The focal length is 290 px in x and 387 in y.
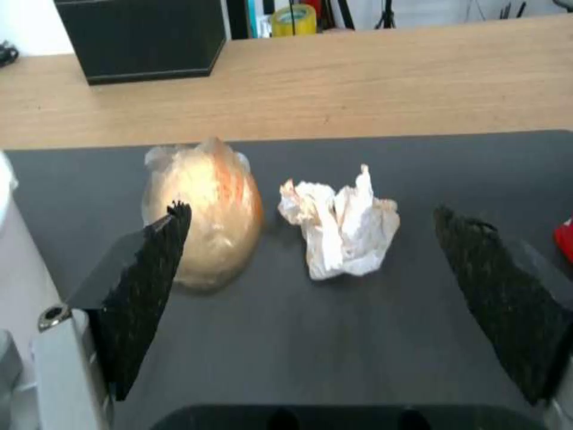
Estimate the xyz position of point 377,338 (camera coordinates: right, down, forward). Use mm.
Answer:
(59, 61, 191)

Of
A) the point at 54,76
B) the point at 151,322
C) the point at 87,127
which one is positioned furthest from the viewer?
the point at 54,76

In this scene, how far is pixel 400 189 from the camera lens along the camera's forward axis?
26.9 centimetres

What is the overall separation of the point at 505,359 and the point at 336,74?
0.377 meters

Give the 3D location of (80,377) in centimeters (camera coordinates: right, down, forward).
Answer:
(-4.3, 2.5, 6.0)

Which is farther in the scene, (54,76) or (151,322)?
(54,76)

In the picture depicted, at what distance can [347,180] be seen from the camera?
11.01 inches

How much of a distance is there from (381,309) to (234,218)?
0.113 meters

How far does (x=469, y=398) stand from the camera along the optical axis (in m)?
0.167

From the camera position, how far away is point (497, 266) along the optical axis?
8.8 centimetres

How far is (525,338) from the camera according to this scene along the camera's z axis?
0.259 ft

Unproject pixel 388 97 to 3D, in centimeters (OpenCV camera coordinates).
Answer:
(12.9, -11.3, 37.3)

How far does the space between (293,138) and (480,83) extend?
25.9 centimetres

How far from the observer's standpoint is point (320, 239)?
0.204 m

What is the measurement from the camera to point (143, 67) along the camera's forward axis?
17.66 inches

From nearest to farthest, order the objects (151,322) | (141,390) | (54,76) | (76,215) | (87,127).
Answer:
(151,322) < (141,390) < (76,215) < (87,127) < (54,76)

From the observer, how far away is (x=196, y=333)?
200mm

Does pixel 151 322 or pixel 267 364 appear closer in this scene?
pixel 151 322

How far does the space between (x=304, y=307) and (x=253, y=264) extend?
0.050m

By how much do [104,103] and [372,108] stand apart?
0.378 meters

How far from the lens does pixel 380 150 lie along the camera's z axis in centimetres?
30.4

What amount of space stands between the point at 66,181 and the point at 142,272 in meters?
0.294

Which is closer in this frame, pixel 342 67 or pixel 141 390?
pixel 141 390
